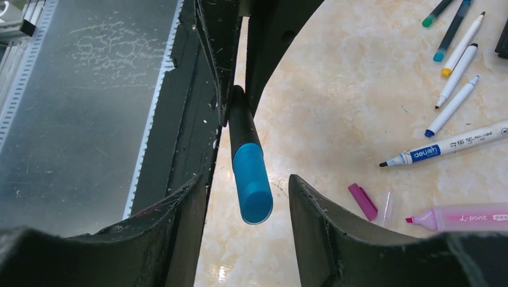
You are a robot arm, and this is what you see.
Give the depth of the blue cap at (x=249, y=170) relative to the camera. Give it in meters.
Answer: 0.122 meters
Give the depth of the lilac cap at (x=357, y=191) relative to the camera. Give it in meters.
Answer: 0.282 meters
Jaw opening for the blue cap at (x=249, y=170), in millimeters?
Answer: 15 millimeters
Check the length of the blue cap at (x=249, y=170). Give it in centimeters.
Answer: 4.0 centimeters
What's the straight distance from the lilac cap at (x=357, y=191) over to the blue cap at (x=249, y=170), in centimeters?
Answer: 20.1 centimeters
